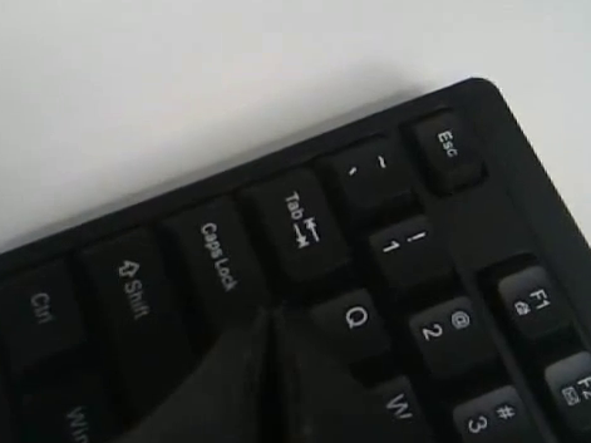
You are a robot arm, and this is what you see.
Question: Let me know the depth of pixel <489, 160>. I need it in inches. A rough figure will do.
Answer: 6 in

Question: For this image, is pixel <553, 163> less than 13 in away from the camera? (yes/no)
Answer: yes

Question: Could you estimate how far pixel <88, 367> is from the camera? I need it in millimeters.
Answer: 122 mm

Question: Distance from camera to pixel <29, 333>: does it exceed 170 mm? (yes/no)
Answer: no

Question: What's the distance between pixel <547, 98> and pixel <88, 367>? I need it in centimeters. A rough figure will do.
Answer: 13 cm

